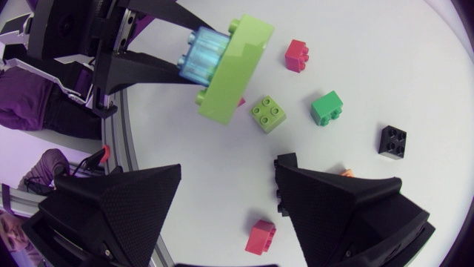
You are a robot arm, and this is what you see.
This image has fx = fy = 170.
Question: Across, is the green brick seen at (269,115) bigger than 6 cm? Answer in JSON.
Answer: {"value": false}

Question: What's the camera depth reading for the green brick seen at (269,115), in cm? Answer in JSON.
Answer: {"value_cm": 19.0}

